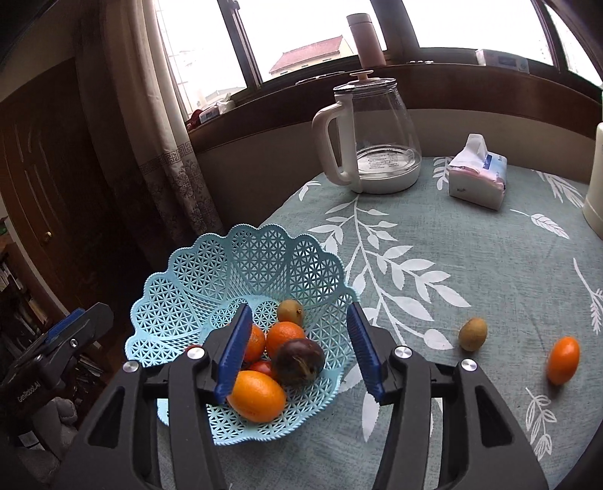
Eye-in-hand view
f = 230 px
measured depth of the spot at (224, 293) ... 10 inches
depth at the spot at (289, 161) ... 28 inches
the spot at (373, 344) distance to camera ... 3 inches
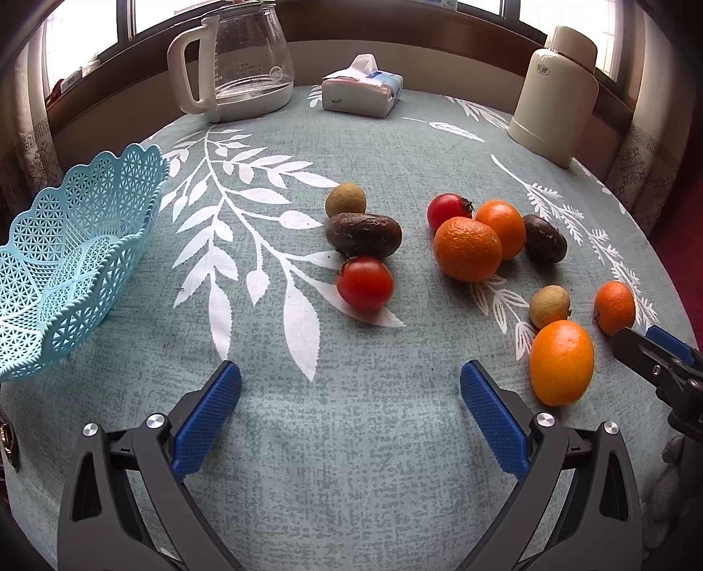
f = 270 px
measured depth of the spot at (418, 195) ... 8 inches
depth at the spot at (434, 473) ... 3 inches
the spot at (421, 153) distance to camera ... 9 inches
